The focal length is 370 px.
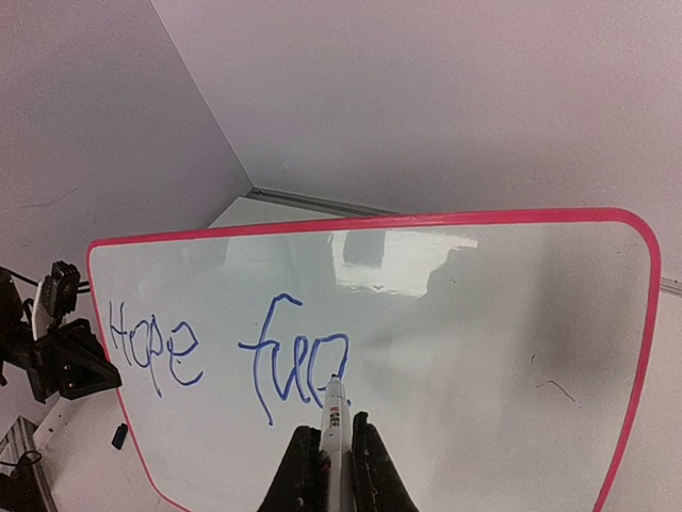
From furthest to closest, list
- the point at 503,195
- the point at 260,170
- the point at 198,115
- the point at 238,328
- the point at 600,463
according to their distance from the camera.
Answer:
the point at 260,170, the point at 198,115, the point at 503,195, the point at 238,328, the point at 600,463

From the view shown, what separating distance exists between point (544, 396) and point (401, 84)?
0.383 metres

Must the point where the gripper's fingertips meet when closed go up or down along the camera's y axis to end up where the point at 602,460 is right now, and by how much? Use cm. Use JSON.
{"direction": "down", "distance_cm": 5.8}

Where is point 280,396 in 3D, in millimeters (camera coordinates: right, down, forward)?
(-33, 87, 217)

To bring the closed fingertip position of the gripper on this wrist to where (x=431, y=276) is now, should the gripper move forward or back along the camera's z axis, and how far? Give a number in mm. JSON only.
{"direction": "forward", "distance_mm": 72}

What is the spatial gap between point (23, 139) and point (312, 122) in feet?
1.652

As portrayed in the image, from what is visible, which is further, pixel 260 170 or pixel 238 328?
pixel 260 170

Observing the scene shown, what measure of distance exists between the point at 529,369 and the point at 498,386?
0.018 m

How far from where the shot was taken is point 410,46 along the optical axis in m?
0.364

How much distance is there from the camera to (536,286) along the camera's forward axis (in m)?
0.146

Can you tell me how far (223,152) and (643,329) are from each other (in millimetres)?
789

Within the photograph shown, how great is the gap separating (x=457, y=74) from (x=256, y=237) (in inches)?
11.93

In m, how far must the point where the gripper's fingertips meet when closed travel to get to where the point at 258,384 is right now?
0.142

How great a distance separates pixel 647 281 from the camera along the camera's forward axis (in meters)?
0.122

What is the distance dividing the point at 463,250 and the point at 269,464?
7.97 inches

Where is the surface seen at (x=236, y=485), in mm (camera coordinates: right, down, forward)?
(-83, 194, 262)

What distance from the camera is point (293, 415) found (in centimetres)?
21.6

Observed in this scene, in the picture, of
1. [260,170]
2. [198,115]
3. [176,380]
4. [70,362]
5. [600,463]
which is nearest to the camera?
[600,463]

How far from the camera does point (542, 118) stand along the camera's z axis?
332 mm

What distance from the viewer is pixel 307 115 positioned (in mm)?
557

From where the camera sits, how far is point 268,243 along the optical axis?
20.1 cm

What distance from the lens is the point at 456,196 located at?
19.64 inches

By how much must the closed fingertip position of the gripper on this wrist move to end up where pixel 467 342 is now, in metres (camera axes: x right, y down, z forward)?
(0.061, -0.010, 0.070)

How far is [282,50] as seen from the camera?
1.563 ft

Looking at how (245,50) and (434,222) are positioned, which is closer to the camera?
(434,222)

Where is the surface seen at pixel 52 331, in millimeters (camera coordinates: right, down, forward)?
(-299, 80, 307)

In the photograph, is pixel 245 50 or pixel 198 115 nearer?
pixel 245 50
